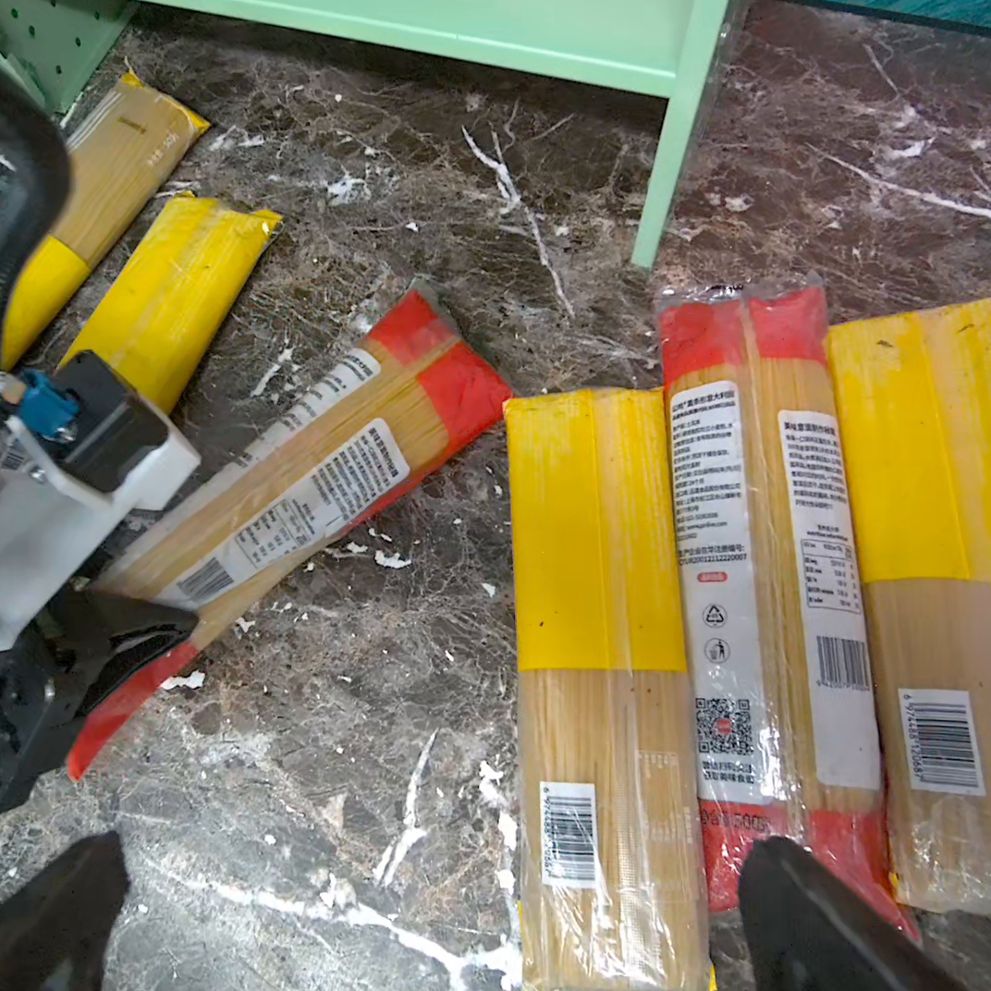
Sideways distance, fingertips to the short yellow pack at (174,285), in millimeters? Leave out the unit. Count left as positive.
162

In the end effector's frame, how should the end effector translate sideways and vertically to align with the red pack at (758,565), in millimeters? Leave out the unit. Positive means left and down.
-158, 65

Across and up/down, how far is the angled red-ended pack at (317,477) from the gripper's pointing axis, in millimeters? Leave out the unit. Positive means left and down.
53, 40

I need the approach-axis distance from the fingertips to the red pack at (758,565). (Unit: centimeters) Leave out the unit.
18.8

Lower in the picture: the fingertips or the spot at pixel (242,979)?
the spot at pixel (242,979)

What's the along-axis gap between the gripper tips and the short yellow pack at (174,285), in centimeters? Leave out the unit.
36.7

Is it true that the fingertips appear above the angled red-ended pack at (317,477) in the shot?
no

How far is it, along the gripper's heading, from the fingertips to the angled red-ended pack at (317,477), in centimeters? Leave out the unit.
22.8

